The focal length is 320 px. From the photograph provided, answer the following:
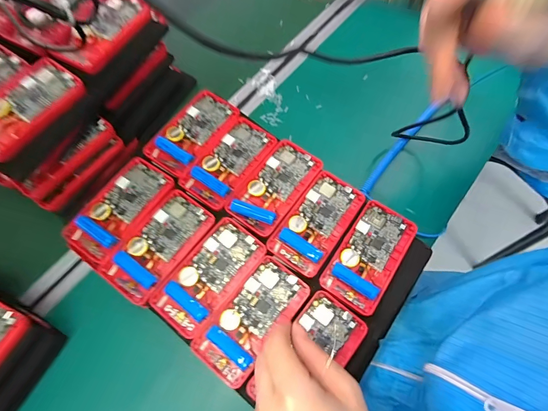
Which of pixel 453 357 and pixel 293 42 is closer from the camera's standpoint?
pixel 453 357

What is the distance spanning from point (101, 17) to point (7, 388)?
0.419m

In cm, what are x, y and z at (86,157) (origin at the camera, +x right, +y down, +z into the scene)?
(-22.6, -5.8, 39.0)

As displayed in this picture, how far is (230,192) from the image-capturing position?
0.378 m

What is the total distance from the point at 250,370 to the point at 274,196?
18.4 cm

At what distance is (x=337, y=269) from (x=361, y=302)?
4.0cm

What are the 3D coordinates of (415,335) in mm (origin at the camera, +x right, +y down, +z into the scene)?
(157, 146, 360)

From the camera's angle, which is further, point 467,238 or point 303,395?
point 467,238

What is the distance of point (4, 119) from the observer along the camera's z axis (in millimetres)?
334

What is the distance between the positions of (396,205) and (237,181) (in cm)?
31.6

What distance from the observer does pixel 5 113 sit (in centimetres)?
33.6

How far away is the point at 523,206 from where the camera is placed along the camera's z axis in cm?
125.4

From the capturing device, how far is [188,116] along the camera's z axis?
1.374ft

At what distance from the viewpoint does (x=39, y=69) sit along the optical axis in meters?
0.358

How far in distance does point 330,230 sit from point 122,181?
24.8cm

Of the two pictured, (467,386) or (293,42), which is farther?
(293,42)

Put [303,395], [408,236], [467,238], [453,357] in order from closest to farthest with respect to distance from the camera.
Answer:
[303,395] < [453,357] < [408,236] < [467,238]

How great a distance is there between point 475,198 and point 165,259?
1335 mm

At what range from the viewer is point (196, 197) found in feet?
1.224

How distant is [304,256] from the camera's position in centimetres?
35.0

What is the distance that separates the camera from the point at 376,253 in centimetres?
35.6

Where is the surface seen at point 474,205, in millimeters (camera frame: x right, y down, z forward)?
(812, -1, 1310)

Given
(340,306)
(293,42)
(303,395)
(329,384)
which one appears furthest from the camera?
(293,42)
